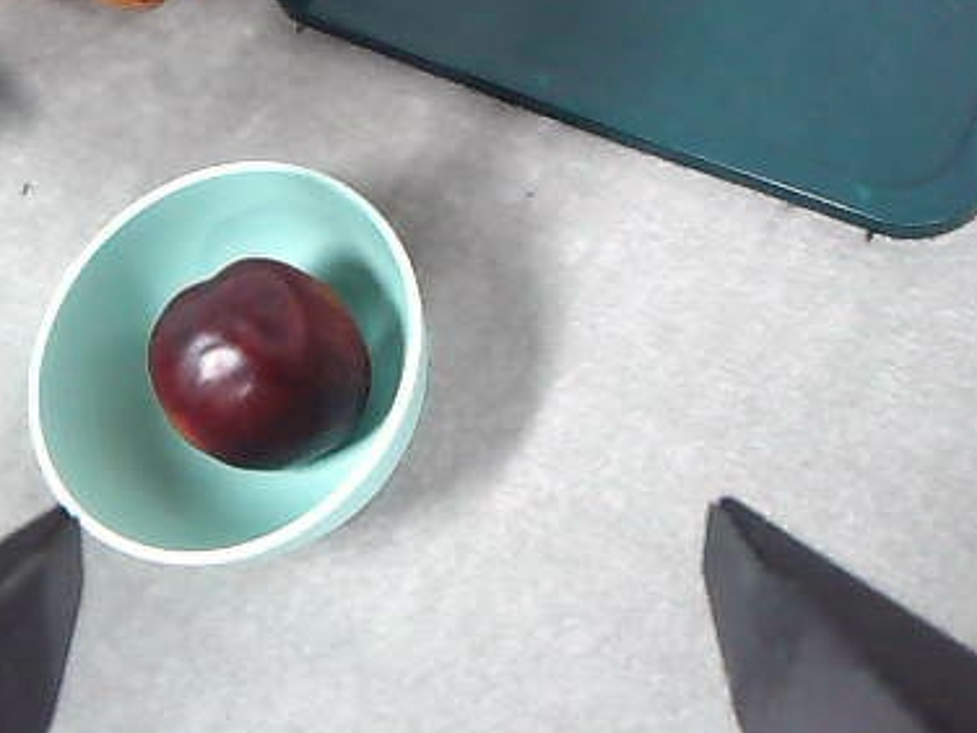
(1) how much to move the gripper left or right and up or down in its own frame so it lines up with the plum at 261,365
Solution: 3.5cm left / 6.5cm down
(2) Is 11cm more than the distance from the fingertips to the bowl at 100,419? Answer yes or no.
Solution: no
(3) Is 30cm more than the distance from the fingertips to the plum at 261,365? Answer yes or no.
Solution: yes
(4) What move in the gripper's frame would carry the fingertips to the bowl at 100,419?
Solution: 8.5cm left / 9.4cm down / 19.5cm forward
